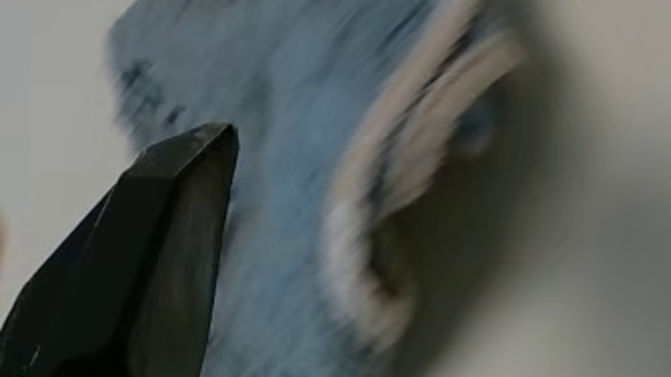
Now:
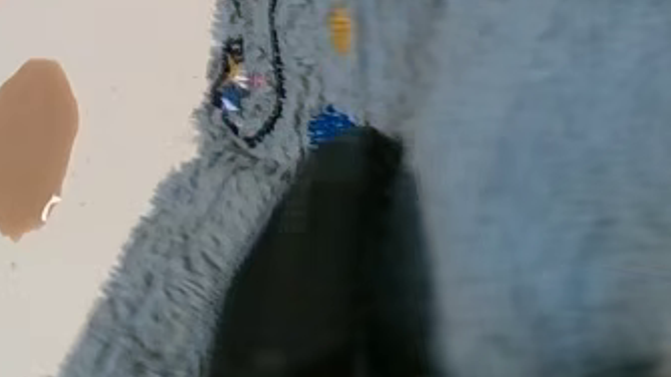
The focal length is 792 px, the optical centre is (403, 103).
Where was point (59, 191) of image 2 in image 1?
[1, 287]
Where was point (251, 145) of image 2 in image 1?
hidden
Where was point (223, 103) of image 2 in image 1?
hidden
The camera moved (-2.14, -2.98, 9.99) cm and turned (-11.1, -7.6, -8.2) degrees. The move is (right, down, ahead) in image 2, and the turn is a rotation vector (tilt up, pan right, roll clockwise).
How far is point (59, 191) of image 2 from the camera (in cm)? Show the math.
In image 1: (1, 287)
Lens distortion: small
Corrected for the turn = (1, 287) rotated by (11.1, 7.6, 8.2) degrees = (122, 78)
Parallax in y = 78 - 191 = -113 px
Pixels from centre = 78 - 103 = -25 px
Depth = (focal length * move down - pixels from centre * move ahead) / parallax = (792 * (-2.98) - (-25) * 9.99) / (-113) = (-2360.16 - (-249.75)) / (-113) = -2110.41 / (-113) = 18.7 cm
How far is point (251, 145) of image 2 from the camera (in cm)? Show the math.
In image 1: hidden, so can't triangulate
Depth by eye ~ 13.9 cm
